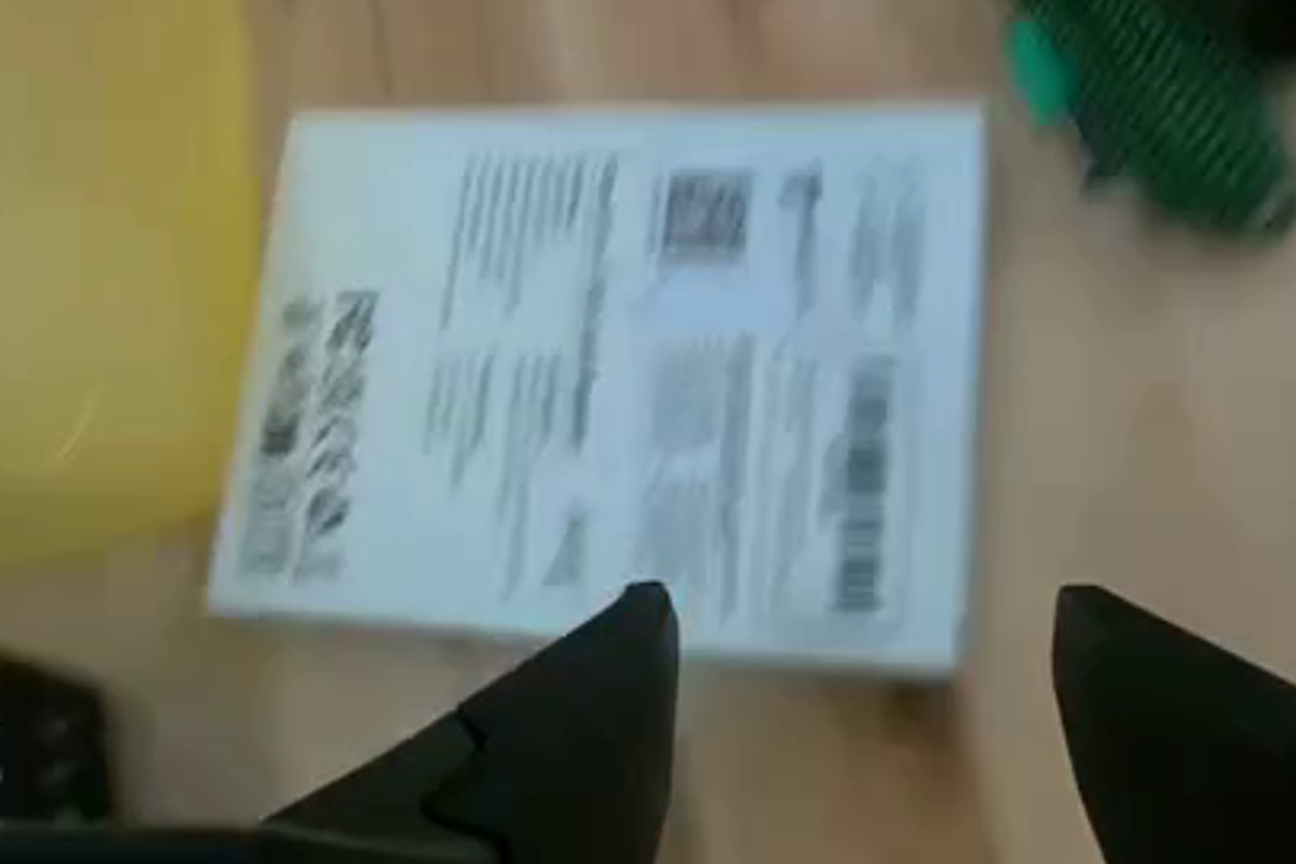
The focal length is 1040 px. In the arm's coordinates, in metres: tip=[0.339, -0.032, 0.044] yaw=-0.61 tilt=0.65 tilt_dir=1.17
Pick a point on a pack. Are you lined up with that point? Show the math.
Pack: at (612, 385)
Where the gripper would land, going straight down: (892, 661)
Error right in the picture ≈ -0.039 m
Error up in the picture ≈ 0.041 m
Picture right, in the arm's axes = (cos(yaw), sin(yaw)) = (cos(-0.61), sin(-0.61)) = (0.820, -0.573)
Picture up, in the arm's axes = (-sin(yaw), cos(yaw)) = (0.573, 0.820)
Move = error right · picture right + error up · picture up = -0.039 · (0.820, -0.573) + 0.041 · (0.573, 0.820) = (-0.008, 0.056) m
Goal = tip + move = (0.339, -0.032) + (-0.008, 0.056) = (0.331, 0.024) m
Distance to move = √((-0.008)² + 0.056²) = 0.057 m
Lined up (within 0.02 m)? 0.057 ≥ 0.02, so no
